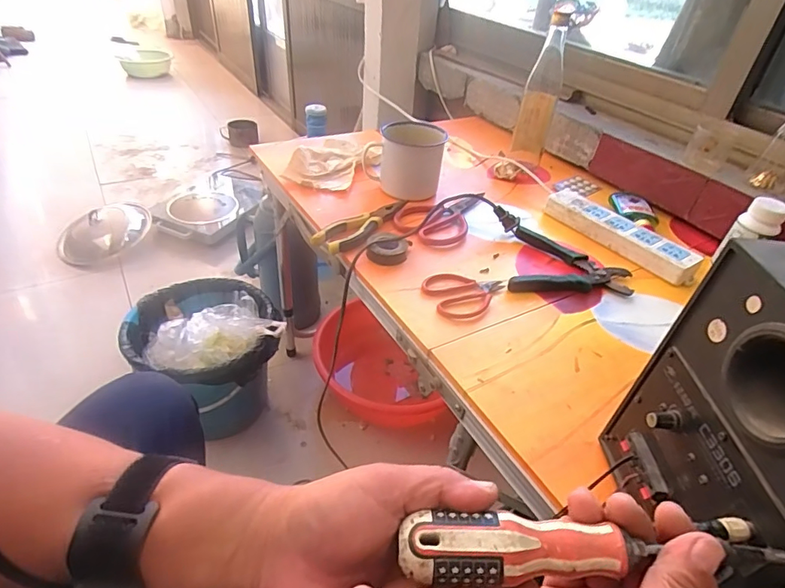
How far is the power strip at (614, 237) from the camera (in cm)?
69.7
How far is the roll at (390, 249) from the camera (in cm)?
63.4
